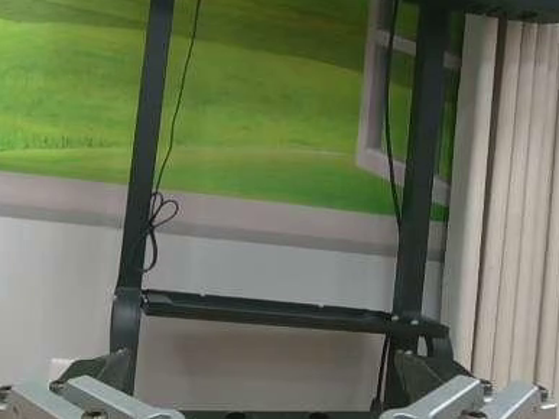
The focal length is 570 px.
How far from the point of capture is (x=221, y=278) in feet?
3.64

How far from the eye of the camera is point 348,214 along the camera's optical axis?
3.856 feet

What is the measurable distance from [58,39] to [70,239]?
0.38 m

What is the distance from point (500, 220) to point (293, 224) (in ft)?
1.28

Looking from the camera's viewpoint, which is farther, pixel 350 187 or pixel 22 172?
pixel 350 187

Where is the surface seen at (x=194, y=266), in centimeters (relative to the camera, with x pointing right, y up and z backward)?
(-16.9, -11.3, -109.8)

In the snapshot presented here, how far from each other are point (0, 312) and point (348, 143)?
2.483 feet

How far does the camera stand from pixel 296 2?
1.17 metres

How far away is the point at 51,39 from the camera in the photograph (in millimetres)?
1050

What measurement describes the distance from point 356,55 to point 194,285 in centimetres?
57.6

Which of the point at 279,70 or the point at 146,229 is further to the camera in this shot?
the point at 279,70

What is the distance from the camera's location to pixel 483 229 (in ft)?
3.65

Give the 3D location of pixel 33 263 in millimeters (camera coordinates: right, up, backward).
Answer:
(-462, -102, -1024)

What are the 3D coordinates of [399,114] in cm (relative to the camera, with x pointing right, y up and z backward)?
(24.7, 19.6, -121.0)

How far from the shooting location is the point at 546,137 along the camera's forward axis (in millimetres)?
1132

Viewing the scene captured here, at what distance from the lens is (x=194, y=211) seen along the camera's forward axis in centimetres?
110.2

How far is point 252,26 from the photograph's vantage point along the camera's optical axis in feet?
3.75

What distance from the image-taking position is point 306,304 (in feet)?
3.56

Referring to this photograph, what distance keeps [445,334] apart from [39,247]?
2.413ft

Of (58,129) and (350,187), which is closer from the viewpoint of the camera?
(58,129)

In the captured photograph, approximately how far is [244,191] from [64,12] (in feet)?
1.59
